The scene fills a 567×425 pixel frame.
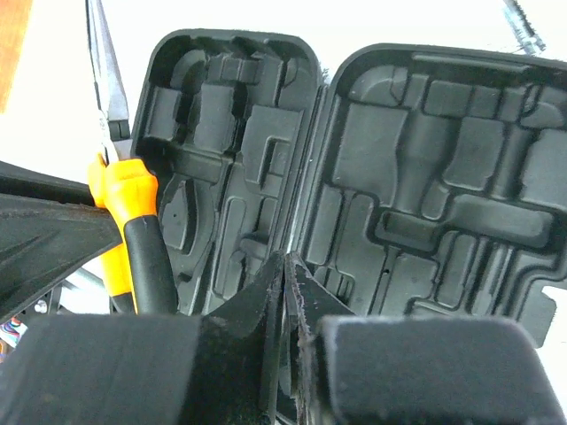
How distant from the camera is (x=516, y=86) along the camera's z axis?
7.38 inches

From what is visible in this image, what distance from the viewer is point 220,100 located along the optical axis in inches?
9.78

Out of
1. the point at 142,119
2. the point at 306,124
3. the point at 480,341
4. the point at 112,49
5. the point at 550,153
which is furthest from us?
the point at 142,119

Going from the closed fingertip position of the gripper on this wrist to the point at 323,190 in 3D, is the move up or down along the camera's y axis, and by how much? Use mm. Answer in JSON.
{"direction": "up", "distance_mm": 35}

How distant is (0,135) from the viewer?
15.79 inches

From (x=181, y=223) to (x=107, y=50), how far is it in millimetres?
160

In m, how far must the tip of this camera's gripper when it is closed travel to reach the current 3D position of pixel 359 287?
0.084

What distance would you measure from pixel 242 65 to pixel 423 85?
133 millimetres

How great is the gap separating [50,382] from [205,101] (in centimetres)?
24.7

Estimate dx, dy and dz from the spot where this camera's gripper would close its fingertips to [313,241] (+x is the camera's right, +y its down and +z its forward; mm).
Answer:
(18, -3, 76)

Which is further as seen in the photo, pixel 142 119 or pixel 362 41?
pixel 142 119

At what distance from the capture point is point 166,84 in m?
0.277

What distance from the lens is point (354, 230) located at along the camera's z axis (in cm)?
21.6

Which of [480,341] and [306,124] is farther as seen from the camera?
[306,124]

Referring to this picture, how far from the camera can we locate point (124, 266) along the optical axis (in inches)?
7.20

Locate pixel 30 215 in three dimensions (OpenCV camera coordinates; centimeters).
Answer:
(-10.2, 0.0, 13.6)

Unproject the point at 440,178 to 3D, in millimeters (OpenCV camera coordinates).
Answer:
(89, -22, 199)

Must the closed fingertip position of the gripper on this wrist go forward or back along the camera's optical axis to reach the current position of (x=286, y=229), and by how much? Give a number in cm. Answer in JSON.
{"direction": "forward", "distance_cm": 7.8}

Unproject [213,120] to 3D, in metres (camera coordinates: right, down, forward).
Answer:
(-0.053, -0.069, 0.251)

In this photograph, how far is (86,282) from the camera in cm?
35.4

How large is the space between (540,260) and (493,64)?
0.104 meters

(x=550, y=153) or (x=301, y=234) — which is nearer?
(x=550, y=153)

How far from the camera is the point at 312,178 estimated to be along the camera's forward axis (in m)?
0.217

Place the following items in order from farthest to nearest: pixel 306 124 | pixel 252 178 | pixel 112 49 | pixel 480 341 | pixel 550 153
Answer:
1. pixel 252 178
2. pixel 306 124
3. pixel 550 153
4. pixel 112 49
5. pixel 480 341

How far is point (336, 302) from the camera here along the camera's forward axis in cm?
9.0

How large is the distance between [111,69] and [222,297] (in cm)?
18.3

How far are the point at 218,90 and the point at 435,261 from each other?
18.5 cm
